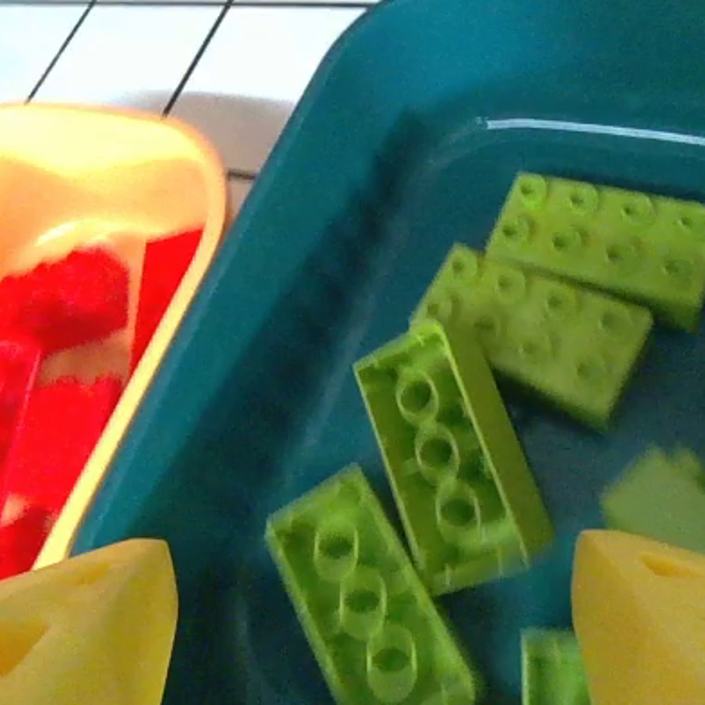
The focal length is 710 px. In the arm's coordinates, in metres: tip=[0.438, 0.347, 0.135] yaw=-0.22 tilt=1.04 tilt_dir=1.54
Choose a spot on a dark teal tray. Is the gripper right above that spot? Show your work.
Dark teal tray: pixel (301, 268)
Going straight down, the gripper lands at: (507, 656)
Offset right in the image ≈ -0.045 m
Offset up in the image ≈ 0.109 m
Image right, in the arm's axes = (cos(yaw), sin(yaw)) = (cos(-0.22), sin(-0.22)) = (0.976, -0.218)
Image up, in the arm's axes = (-sin(yaw), cos(yaw)) = (0.218, 0.976)
Move = offset right × image right + offset up × image up = -0.045 × (0.976, -0.218) + 0.109 × (0.218, 0.976) = (-0.020, 0.116) m
Target = tip + move = (0.438, 0.347) + (-0.020, 0.116) = (0.418, 0.463) m
Distance to move = √((-0.020)² + 0.116²) = 0.118 m
Lined up (within 0.02 m)? 0.118 ≥ 0.02, so no
